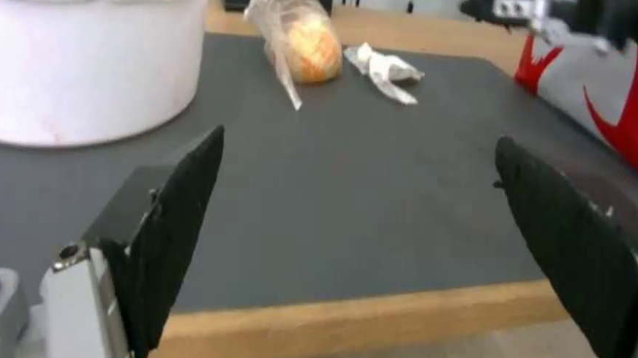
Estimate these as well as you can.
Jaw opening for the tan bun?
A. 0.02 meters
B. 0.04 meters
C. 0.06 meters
C.
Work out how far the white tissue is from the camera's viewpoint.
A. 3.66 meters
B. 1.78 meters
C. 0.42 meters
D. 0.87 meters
C.
